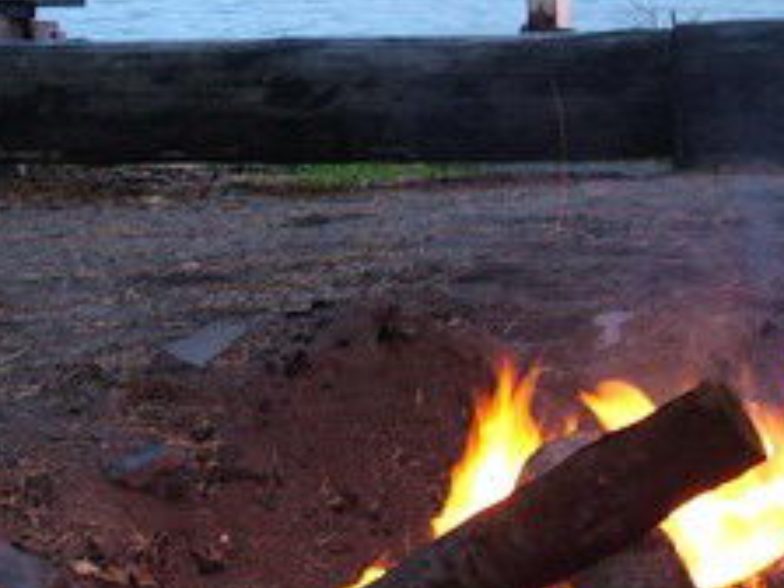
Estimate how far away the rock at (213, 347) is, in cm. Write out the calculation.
Edges: (171, 364), (249, 322)
True size ≈ 18.9 cm
Size in the image = sqrt((249 - 171)^2 + (364 - 322)^2) = 89 px
Focal length ≈ 2540 px
Distance = focal length * true size / size in the image = 2540 * 18.9 / 89 = 539.4 cm
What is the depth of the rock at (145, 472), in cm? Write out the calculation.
Edges: (103, 468), (198, 468)
True size ≈ 17.9 cm
Size in the image = 198 - 103 = 95 px
Distance = focal length * true size / size in the image = 2540 * 17.9 / 95 = 478.6 cm
